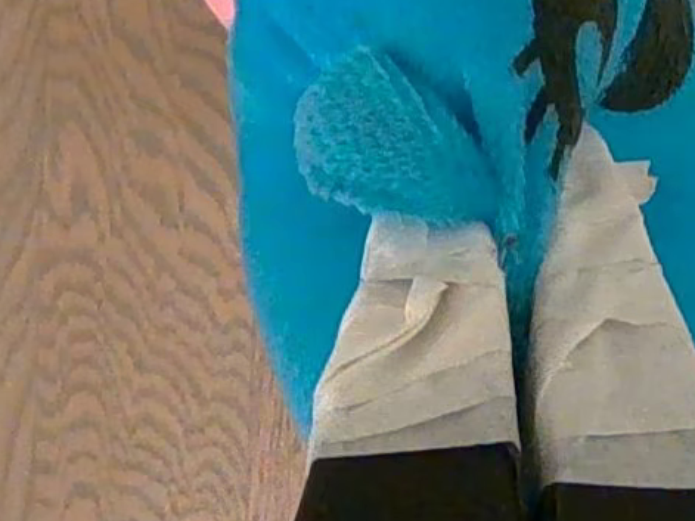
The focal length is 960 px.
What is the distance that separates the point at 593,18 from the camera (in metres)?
0.12

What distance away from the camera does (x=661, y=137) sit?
0.15 metres

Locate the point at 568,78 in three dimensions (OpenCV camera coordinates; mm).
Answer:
(27, -22, 115)

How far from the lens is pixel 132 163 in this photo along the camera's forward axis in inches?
22.36

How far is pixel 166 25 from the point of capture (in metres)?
0.56

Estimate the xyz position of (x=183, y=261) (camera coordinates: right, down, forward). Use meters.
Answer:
(-0.095, 0.000, 0.573)

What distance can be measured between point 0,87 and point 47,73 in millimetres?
30

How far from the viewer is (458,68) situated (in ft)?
0.37

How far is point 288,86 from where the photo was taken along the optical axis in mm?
132

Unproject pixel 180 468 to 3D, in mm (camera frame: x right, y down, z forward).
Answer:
(-98, 123, 592)

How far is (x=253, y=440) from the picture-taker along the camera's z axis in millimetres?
586

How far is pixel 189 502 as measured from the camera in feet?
1.95

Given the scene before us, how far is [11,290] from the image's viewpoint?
585 mm
